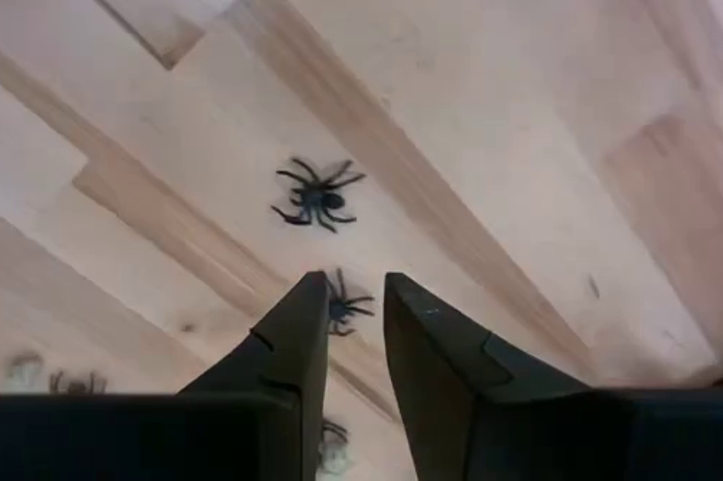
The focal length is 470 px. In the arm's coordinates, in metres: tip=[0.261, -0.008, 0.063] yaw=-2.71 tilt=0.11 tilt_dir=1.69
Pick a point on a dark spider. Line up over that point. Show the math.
Dark spider: at (318, 200)
Going straight down, the gripper lands at: (356, 183)
Offset right in the picture ≈ -0.014 m
Offset up in the picture ≈ -0.007 m
Picture right, in the arm's axes = (cos(yaw), sin(yaw)) = (cos(-2.71), sin(-2.71)) = (-0.908, -0.418)
Picture up, in the arm's axes = (-sin(yaw), cos(yaw)) = (0.418, -0.908)
Move = offset right × picture right + offset up × picture up = -0.014 × (-0.908, -0.418) + (-0.007) × (0.418, -0.908) = (0.010, 0.012) m
Target = tip + move = (0.261, -0.008) + (0.010, 0.012) = (0.271, 0.004) m
Distance to move = √(0.010² + 0.012²) = 0.016 m
Lined up before moving (within 0.02 m)? 0.016 < 0.02, so yes
